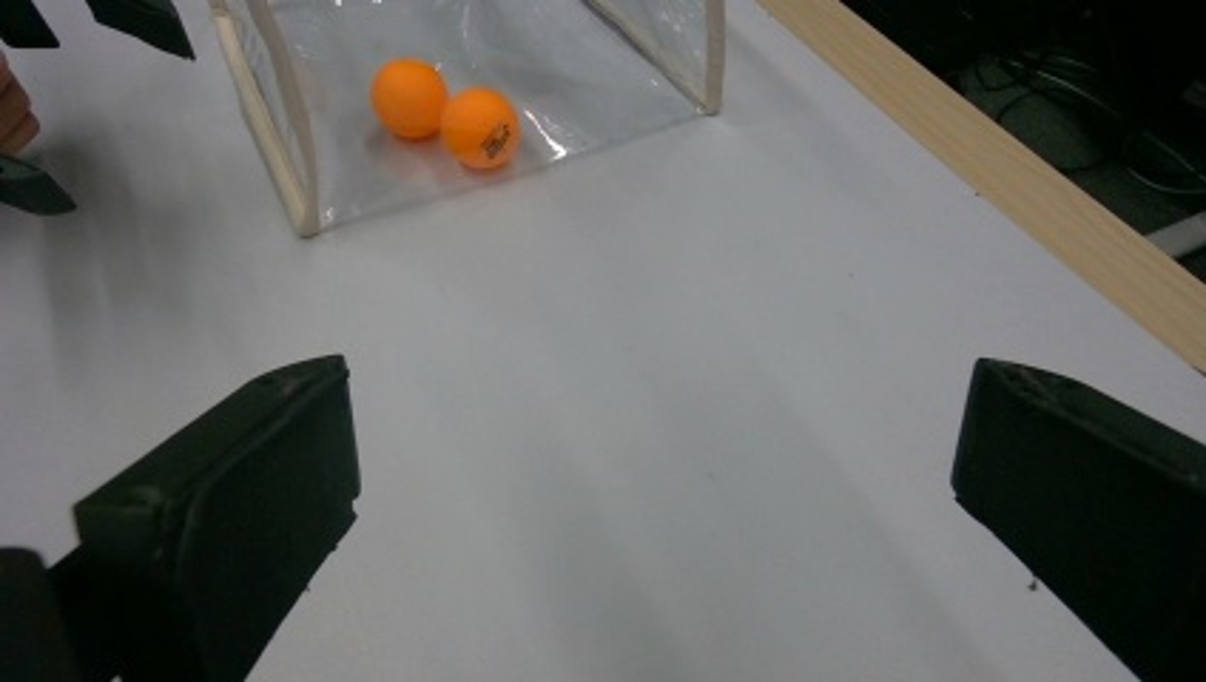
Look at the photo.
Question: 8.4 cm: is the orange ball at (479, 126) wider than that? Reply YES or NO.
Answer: NO

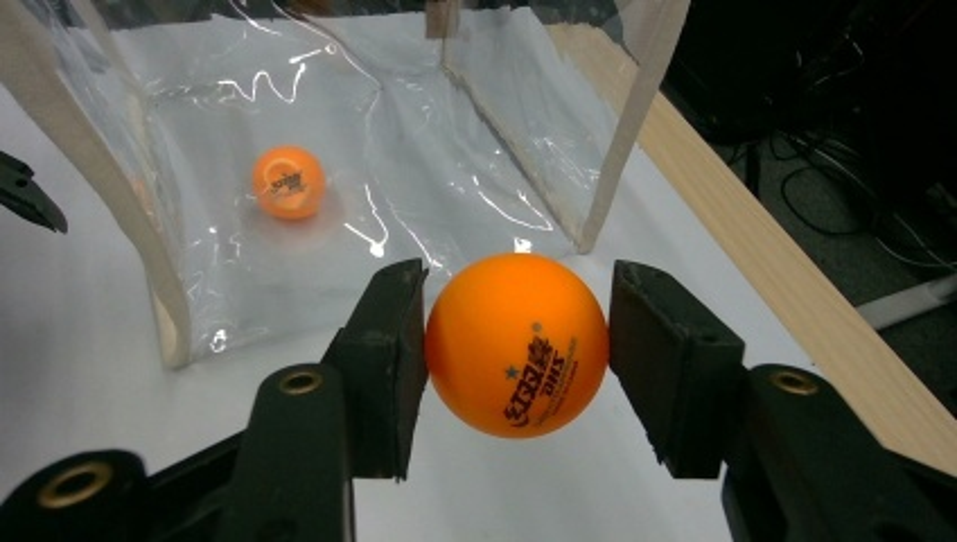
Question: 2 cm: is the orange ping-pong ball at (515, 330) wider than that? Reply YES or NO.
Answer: YES

